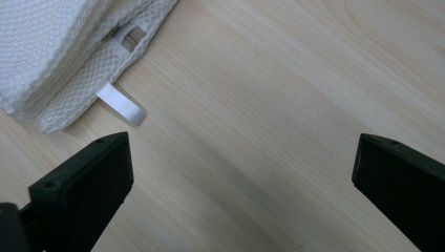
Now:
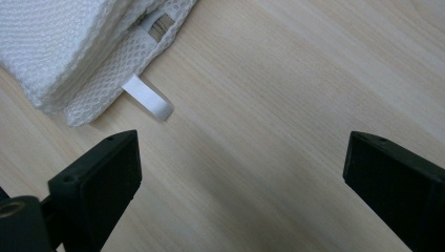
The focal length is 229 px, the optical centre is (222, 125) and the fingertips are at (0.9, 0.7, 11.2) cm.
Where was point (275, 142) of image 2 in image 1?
[241, 142]
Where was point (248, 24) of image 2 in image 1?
[214, 36]
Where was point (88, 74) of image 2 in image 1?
[62, 82]
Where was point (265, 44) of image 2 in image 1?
[229, 54]
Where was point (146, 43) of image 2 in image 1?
[119, 53]
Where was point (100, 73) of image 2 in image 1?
[74, 81]
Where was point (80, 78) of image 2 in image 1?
[54, 86]
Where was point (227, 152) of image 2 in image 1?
[197, 153]
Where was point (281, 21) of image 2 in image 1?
[244, 34]
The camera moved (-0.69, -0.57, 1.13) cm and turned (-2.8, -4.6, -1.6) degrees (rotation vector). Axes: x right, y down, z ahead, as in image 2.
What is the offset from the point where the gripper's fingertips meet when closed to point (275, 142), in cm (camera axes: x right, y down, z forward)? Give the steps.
In image 1: (241, 142)
Lens distortion: small
With the camera's turn undone = (241, 142) rotated by (2.8, 4.6, 1.6) degrees = (259, 132)
Parallax in x = 259 - 275 = -16 px
Pixels from centre = 259 - 222 = 37 px
Depth = (focal length · move right - pixels from centre · move ahead) / parallax = (229 · (-0.69) - 37 · 1.13) / (-16) = (-158.01 - 41.81) / (-16) = -199.82 / (-16) = 12.5 cm
Right of the camera = (x - centre x) · depth / focal length = (275 - 222) · 12.5 / 229 = 2.9 cm
Down from the camera = (y - centre y) · depth / focal length = (142 - 125) · 12.5 / 229 = 0.9 cm
From the fingertips = (right, down, depth) - fingertips = (2.9, 0.9, 12.5) - (0.9, 0.7, 11.2) = (2.0, 0.2, 1.3) cm
If I closed now, would that point be between the fingertips? maybe
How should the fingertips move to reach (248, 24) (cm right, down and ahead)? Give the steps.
In image 1: (214, 36)
Lens distortion: small
With the camera's turn undone = (214, 36) rotated by (2.8, 4.6, 1.6) degrees = (235, 23)
Parallax in x = 235 - 248 = -13 px
Pixels from centre = 235 - 222 = 13 px
Depth = (focal length · move right - pixels from centre · move ahead) / parallax = (229 · (-0.69) - 13 · 1.13) / (-13) = (-158.01 - 14.69) / (-13) = -172.7 / (-13) = 13.3 cm
Right of the camera = (x - centre x) · depth / focal length = (248 - 222) · 13.3 / 229 = 1.5 cm
Down from the camera = (y - centre y) · depth / focal length = (24 - 125) · 13.3 / 229 = -5.9 cm
From the fingertips = (right, down, depth) - fingertips = (1.5, -5.9, 13.3) - (0.9, 0.7, 11.2) = (0.6, -6.6, 2.1) cm
If I closed now, would that point be between the fingertips? no
